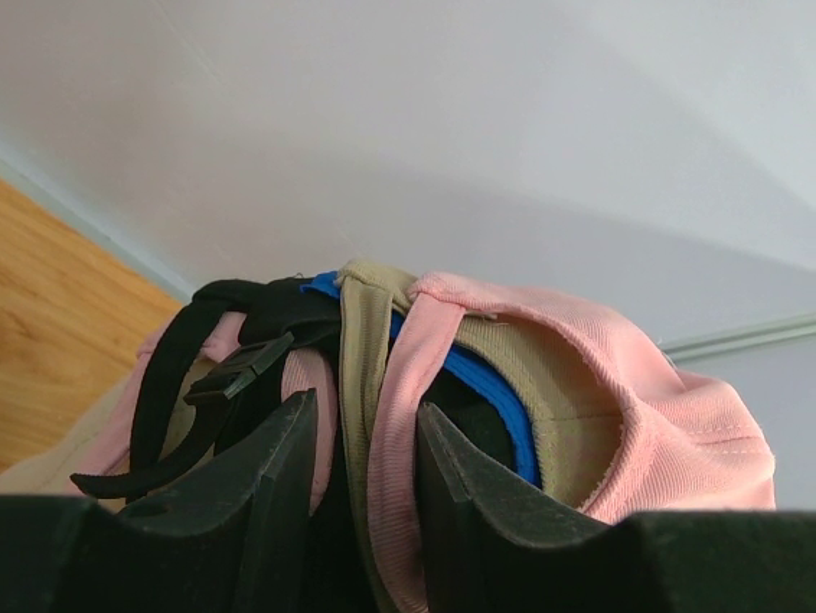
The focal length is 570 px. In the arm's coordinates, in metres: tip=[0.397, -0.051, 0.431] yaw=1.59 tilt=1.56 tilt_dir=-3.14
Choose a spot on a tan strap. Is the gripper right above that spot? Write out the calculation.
Tan strap: at (356, 346)
Spot straight below the gripper: (360, 406)
Error right in the image ≈ -0.007 m
Error up in the image ≈ 0.016 m
Image right, in the arm's axes = (cos(yaw), sin(yaw)) = (cos(1.59), sin(1.59)) = (-0.019, 1.000)
Image up, in the arm's axes = (-sin(yaw), cos(yaw)) = (-1.000, -0.019)
Move = error right × image right + error up × image up = -0.007 × (-0.019, 1.000) + 0.016 × (-1.000, -0.019) = (-0.016, -0.007) m
Target = tip + move = (0.397, -0.051) + (-0.016, -0.007) = (0.381, -0.058) m
Distance to move = √((-0.016)² + (-0.007)²) = 0.017 m
Lined up (within 0.02 m)? 0.017 < 0.02, so yes
